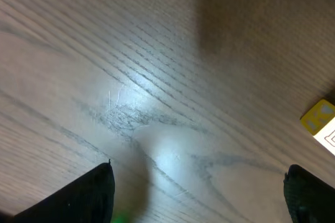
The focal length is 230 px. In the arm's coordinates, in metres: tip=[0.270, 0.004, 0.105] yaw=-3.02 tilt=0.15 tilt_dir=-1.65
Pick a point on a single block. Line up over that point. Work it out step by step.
Single block: at (333, 129)
Spot straight below the gripper: (195, 92)
Gap right in the picture ≈ 0.110 m
Gap up in the picture ≈ -0.021 m
Picture right, in the arm's axes = (cos(yaw), sin(yaw)) = (cos(-3.02), sin(-3.02)) = (-0.993, -0.121)
Picture up, in the arm's axes = (-sin(yaw), cos(yaw)) = (0.121, -0.993)
Move = gap right × picture right + gap up × picture up = 0.110 × (-0.993, -0.121) + (-0.021) × (0.121, -0.993) = (-0.112, 0.008) m
New position = tip + move = (0.270, 0.004) + (-0.112, 0.008) = (0.158, 0.012) m
Distance to move = √((-0.112)² + 0.008²) = 0.112 m
Lined up before moving (within 0.02 m)? 0.112 ≥ 0.02, so no
